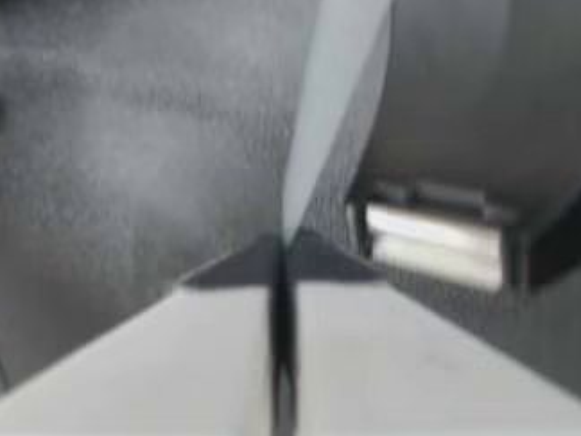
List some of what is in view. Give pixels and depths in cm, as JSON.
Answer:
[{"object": "metal cutter", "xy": [429, 232], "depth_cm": 17.5}]

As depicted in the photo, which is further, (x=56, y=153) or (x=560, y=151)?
(x=56, y=153)

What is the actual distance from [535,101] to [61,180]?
0.709 ft

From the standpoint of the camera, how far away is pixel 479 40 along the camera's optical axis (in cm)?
17.4

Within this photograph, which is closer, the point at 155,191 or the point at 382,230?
the point at 382,230

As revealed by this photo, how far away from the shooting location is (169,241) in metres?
0.33

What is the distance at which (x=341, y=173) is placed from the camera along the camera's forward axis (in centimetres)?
27.5

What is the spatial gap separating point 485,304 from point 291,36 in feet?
0.25

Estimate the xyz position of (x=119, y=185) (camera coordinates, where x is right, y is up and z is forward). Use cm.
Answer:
(-5.1, 1.0, 33.8)

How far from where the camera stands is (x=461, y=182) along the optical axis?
0.571 ft

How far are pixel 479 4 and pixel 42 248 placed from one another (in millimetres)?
236

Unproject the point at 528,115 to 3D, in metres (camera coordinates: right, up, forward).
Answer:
(0.035, 0.015, 0.170)

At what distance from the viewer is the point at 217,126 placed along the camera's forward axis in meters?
0.30

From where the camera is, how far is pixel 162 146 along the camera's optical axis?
318 millimetres

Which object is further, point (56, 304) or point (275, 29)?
point (56, 304)

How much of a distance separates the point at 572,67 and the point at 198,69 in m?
0.15

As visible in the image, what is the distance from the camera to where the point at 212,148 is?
1.001ft

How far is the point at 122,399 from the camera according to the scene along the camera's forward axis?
0.07 meters
